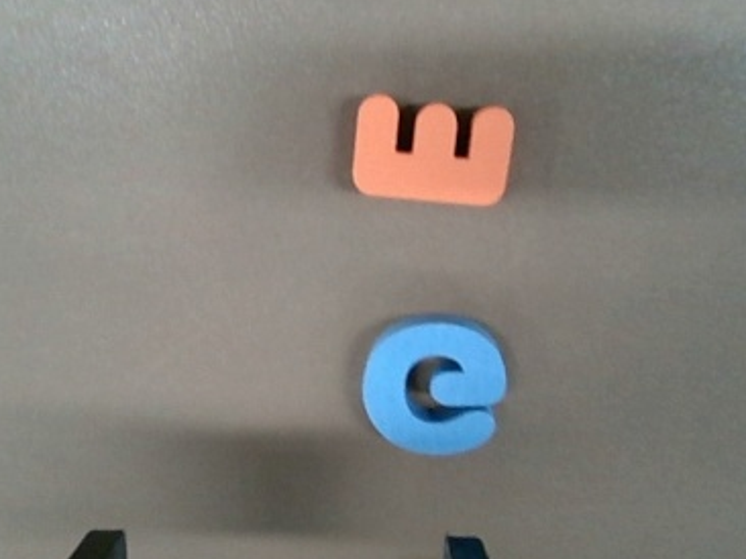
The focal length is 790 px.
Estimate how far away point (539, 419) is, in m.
0.185
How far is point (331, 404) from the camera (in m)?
0.187
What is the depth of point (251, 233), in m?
0.176
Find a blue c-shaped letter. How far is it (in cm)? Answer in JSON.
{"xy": [469, 382], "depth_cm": 17.5}
